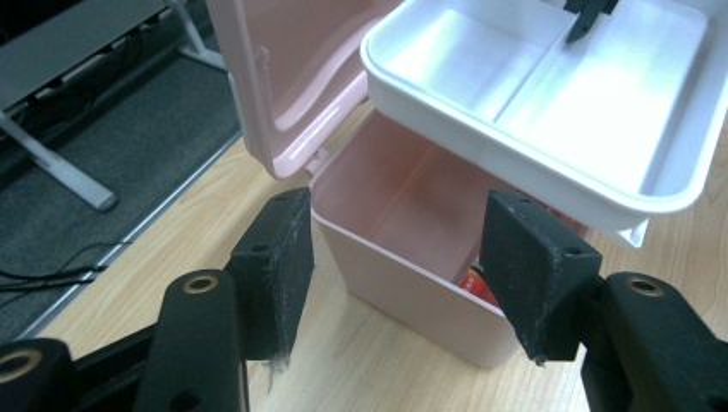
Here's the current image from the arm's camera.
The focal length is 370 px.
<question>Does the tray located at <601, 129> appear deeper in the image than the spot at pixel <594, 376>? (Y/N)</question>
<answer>Y</answer>
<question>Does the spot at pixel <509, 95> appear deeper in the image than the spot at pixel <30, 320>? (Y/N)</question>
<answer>N</answer>
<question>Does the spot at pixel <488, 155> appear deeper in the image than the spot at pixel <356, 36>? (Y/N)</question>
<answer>N</answer>
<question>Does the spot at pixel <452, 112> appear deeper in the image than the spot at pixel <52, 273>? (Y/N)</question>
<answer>N</answer>
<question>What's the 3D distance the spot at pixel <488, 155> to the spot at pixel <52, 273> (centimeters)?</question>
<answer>The real-world distance between the spot at pixel <488, 155> and the spot at pixel <52, 273> is approximately 138.8 centimeters.</answer>
